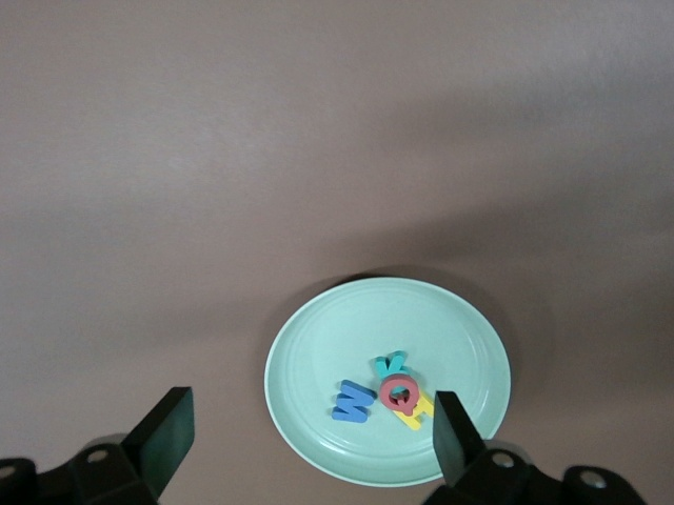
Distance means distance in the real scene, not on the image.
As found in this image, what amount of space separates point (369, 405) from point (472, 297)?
13.0cm

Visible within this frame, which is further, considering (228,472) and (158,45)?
(228,472)

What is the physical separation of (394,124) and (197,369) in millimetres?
270

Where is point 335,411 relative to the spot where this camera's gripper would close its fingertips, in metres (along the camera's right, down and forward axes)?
(0.006, 0.076, 0.198)

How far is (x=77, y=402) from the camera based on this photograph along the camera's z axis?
0.384 metres

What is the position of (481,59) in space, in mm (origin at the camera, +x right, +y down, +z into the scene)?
(99, -138, 284)

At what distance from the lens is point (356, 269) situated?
1.093 ft

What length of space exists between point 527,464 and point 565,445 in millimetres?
336

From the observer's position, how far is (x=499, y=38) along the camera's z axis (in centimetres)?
27.9

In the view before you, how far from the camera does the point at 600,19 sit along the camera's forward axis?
0.273m

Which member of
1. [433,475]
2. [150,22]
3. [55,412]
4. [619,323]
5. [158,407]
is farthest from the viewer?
[55,412]

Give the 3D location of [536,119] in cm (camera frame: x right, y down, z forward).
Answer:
(14.2, -10.0, 29.3)

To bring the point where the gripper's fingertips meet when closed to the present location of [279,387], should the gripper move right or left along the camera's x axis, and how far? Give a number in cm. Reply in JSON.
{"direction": "left", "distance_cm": 4.2}

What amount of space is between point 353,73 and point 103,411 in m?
0.377

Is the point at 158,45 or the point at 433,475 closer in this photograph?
the point at 158,45

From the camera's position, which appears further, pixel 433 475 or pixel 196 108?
pixel 433 475

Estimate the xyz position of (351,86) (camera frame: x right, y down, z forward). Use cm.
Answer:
(0.8, -12.2, 29.3)

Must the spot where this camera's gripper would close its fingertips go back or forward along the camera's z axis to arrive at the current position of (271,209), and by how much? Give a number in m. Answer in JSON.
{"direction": "forward", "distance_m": 0.157}

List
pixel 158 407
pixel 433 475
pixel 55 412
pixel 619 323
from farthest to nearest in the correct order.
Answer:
pixel 55 412 → pixel 433 475 → pixel 619 323 → pixel 158 407

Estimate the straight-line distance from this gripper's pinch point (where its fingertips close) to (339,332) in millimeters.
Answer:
182

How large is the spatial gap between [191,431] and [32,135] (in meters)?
0.292

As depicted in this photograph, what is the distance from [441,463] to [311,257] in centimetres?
21.5

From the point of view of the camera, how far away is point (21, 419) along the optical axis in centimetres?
39.3

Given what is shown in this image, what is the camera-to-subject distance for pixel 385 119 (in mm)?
298

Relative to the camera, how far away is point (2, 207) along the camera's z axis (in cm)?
33.0

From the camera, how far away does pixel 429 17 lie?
0.910 feet

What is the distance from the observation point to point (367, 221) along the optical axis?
0.321m
